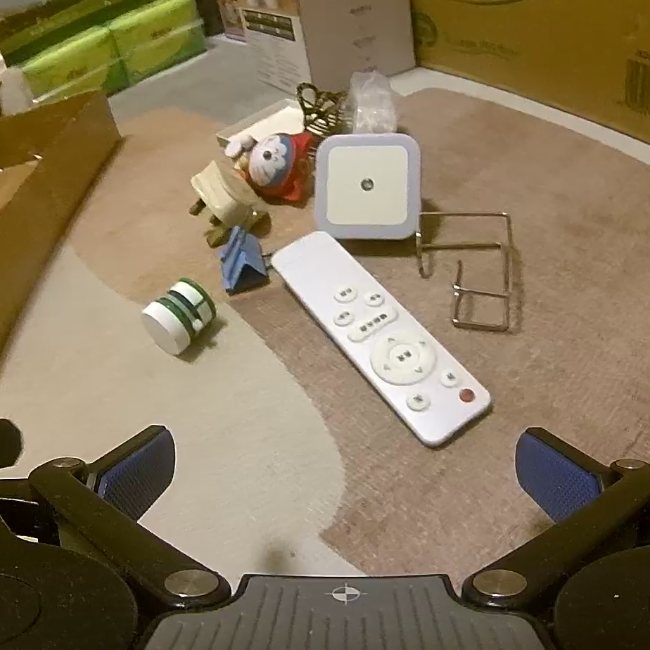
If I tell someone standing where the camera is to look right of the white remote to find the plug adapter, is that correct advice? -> no
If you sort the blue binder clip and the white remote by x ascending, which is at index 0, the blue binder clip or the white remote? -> the blue binder clip
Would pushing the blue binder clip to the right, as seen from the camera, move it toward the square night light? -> yes
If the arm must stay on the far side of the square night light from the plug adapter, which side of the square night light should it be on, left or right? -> right
